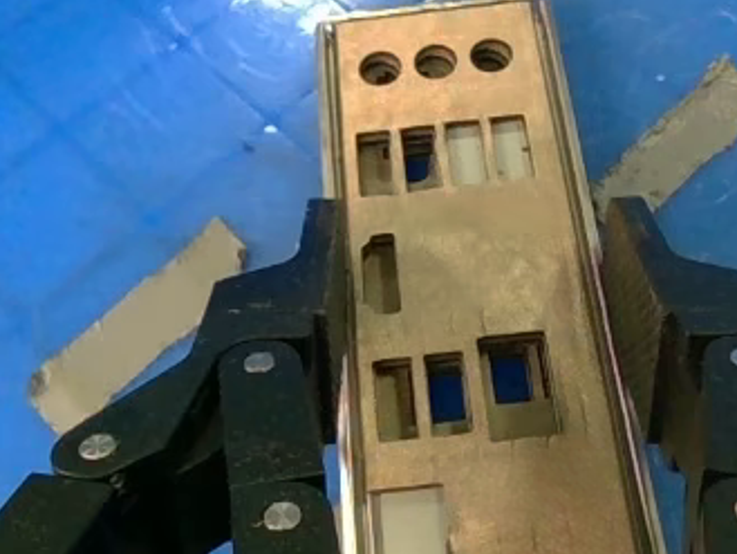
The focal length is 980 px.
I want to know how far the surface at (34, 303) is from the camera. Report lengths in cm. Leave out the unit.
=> 18.9
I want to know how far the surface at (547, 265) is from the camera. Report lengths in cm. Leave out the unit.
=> 16.5
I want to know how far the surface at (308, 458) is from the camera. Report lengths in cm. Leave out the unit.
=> 10.3
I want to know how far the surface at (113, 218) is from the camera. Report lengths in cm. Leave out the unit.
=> 19.5
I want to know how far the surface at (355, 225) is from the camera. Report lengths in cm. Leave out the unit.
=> 17.2
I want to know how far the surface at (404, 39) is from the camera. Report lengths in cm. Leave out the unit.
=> 18.9
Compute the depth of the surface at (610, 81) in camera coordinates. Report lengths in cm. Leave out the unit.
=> 19.8
